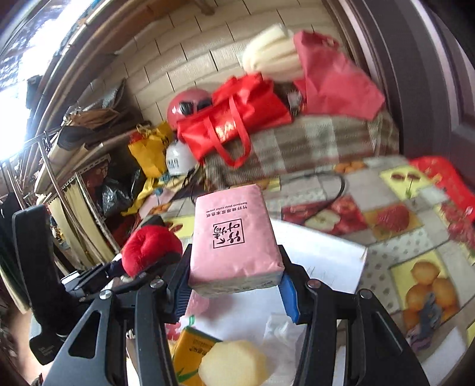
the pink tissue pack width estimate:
0.043m.
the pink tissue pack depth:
0.093m.
